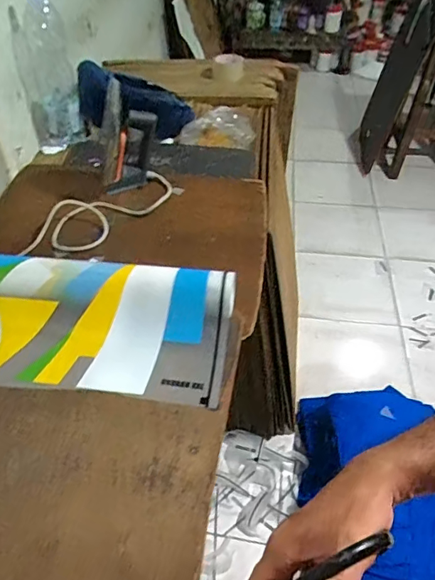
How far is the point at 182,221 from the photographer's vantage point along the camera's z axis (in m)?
0.977

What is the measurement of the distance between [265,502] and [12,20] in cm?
136.0

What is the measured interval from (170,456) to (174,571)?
14.1cm

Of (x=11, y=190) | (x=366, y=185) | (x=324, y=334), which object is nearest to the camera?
(x=11, y=190)

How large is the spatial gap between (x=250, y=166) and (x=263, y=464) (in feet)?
2.819

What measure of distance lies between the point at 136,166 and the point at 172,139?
20.3 centimetres

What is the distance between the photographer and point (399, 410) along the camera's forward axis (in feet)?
4.751

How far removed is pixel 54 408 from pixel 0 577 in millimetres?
223

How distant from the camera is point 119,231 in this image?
38.28 inches

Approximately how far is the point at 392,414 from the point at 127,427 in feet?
3.318

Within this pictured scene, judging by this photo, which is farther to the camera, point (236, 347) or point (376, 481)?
point (236, 347)

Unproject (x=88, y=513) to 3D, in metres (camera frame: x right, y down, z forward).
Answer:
(-0.154, 0.269, 0.558)

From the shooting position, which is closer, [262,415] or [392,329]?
[262,415]

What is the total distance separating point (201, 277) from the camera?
0.792 m

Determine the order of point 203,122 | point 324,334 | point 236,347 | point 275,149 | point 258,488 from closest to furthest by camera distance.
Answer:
point 236,347 < point 203,122 < point 258,488 < point 275,149 < point 324,334

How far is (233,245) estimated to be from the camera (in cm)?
97.4

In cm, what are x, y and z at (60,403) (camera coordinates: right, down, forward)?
(-22.7, 16.4, 68.0)

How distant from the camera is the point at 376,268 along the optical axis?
2.131m

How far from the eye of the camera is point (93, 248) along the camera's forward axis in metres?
0.954

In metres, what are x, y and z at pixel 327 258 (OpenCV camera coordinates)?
(0.492, -0.135, 2.196)

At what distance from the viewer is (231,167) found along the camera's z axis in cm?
123.5

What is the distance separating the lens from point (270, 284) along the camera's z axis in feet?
3.681

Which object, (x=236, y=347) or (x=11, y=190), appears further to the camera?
(x=11, y=190)
